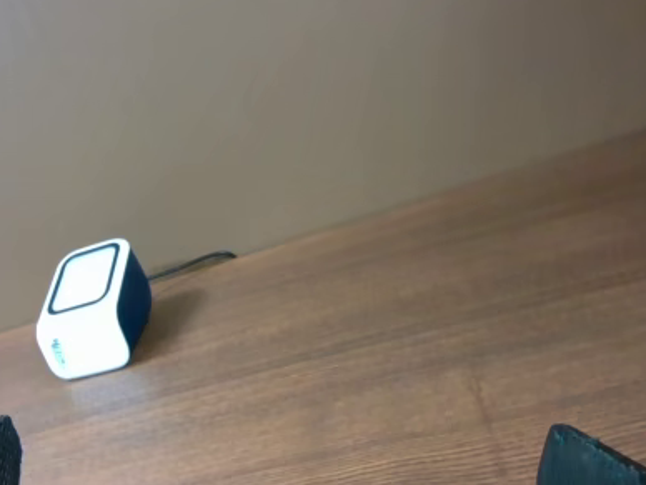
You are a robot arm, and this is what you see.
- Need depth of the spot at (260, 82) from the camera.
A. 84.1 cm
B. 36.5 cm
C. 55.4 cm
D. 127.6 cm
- C
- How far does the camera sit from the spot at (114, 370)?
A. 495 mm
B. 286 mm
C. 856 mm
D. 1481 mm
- A
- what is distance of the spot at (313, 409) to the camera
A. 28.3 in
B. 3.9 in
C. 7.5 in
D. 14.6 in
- D
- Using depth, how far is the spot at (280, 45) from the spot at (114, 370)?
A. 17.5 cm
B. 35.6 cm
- B
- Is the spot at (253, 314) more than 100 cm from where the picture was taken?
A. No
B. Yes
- A
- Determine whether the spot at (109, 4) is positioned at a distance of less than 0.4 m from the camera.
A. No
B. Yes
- A
